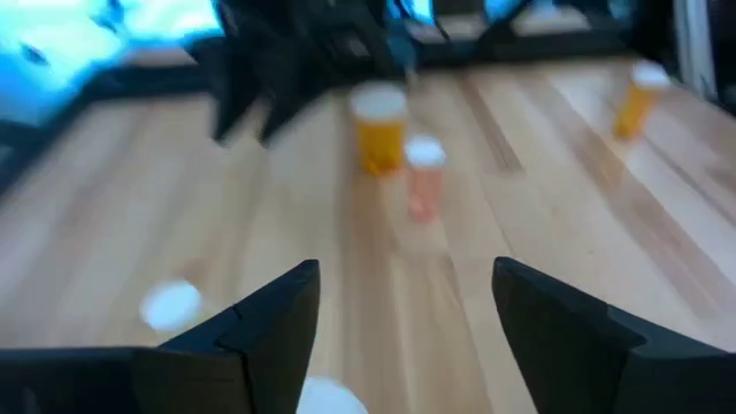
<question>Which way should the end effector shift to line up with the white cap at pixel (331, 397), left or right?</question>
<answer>Left.</answer>
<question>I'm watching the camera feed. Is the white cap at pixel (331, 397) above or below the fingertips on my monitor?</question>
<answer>Below.</answer>
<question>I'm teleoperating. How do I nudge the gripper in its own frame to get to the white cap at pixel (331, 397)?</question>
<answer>Left 2.6 cm, down 6.2 cm, forward 1.4 cm.</answer>
